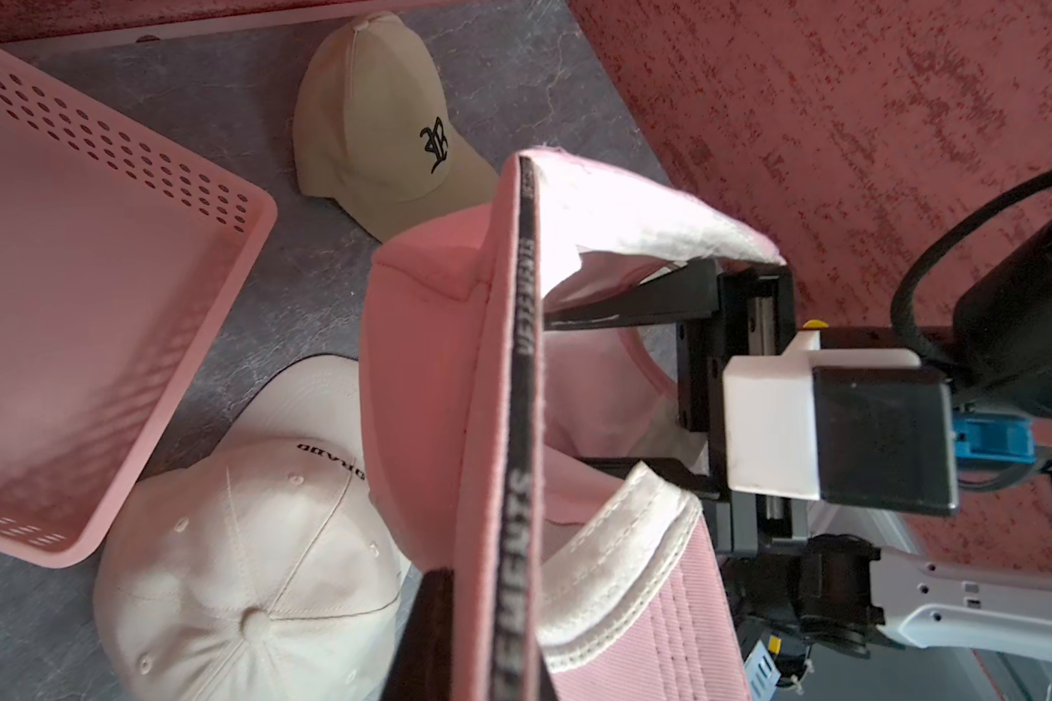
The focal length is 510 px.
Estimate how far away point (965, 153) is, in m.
0.534
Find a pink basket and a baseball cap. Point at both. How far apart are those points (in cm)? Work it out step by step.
Pink basket: at (4, 257), depth ~ 37.0 cm
Baseball cap: at (380, 150), depth ~ 46.7 cm
Gap across the image ~ 27.7 cm
Depth gap = 46.7 - 37.0 = 9.7 cm
Distance = sqrt(gap across the image**2 + depth gap**2) = sqrt(27.7**2 + 9.7**2) = 29.3 cm
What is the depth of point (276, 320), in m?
0.443
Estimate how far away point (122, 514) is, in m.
0.324
